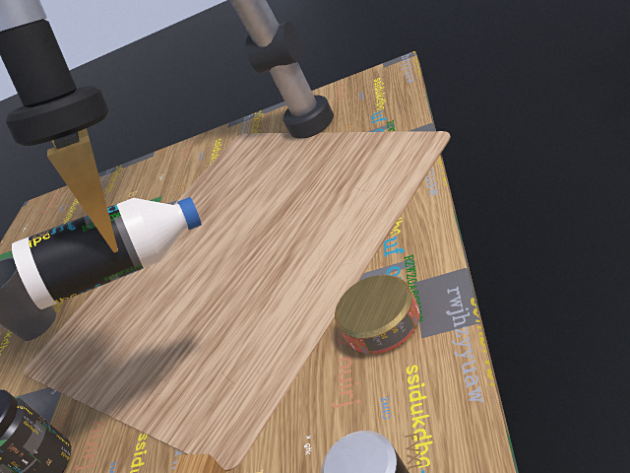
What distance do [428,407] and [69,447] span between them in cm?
41.7

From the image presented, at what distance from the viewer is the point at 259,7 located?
0.92 metres

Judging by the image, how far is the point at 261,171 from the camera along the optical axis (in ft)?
3.38

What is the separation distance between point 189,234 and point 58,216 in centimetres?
39.1

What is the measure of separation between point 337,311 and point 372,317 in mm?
44

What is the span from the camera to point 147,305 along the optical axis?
0.89 metres

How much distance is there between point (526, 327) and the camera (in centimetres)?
168.1

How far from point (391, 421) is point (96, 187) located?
0.33 meters

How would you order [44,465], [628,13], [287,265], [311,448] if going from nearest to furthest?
[311,448], [44,465], [287,265], [628,13]

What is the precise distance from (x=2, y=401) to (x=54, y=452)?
8.2cm

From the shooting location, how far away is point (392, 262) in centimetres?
75.2

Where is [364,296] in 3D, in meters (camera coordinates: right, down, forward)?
(0.052, 0.063, 0.678)

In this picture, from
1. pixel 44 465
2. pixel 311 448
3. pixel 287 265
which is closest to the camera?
pixel 311 448

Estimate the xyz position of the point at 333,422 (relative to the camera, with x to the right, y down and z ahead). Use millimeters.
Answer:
(18, 178, 621)

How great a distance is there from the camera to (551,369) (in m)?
1.56

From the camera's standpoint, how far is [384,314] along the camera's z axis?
2.123 feet

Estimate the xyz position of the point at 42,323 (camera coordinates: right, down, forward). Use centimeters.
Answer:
(-39.8, 12.7, 94.4)

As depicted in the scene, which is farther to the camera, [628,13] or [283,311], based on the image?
[628,13]

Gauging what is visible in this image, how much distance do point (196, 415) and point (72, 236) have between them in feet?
0.80

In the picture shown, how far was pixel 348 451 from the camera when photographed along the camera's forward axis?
43.0 cm

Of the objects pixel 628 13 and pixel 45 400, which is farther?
pixel 628 13

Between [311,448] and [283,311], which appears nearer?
[311,448]

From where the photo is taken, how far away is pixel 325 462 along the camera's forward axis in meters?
0.43
